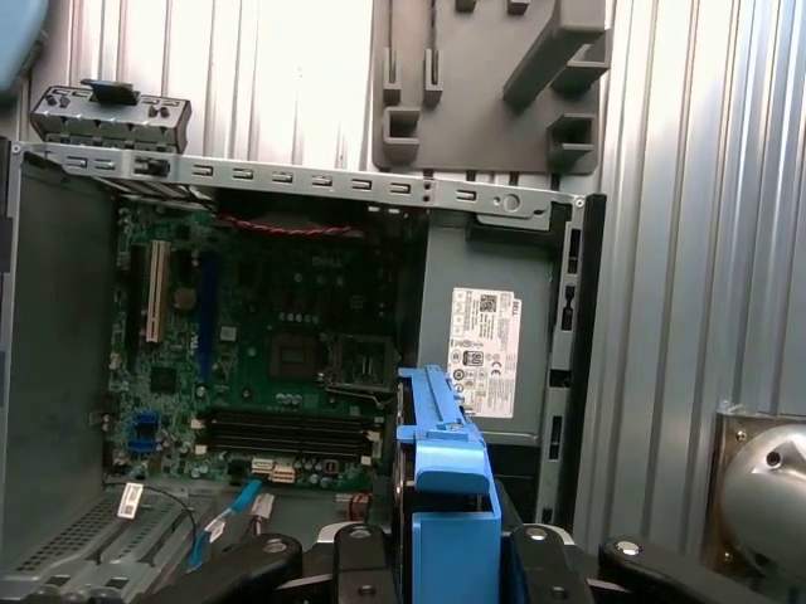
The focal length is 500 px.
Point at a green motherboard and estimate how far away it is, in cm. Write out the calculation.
Position in the image: (253, 359)
Edges: (113, 338), (395, 357)
Size in pixels = √((395 − 113)² + (357 − 338)²) = 283 px
Real size ≈ 24.3 cm
Depth = focal length × real size / size in pixels = 500 × 24.3 / 283 = 42.9 cm
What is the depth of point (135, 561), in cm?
33.6
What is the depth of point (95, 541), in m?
0.357
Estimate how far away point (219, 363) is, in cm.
42.9
